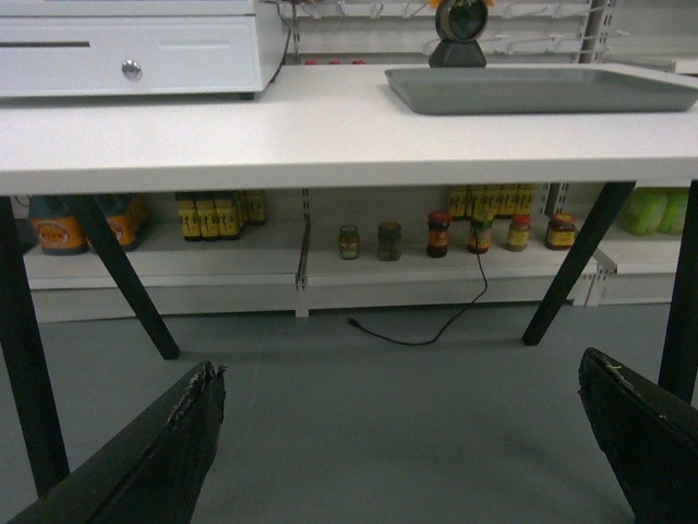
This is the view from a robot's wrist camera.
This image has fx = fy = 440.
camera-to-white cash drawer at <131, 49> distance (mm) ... 526
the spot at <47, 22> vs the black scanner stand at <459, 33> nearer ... spot at <47, 22>
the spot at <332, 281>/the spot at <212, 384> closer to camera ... spot at <212, 384>
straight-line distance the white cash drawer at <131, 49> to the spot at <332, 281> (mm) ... 898
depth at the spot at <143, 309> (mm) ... 1079
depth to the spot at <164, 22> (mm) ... 516
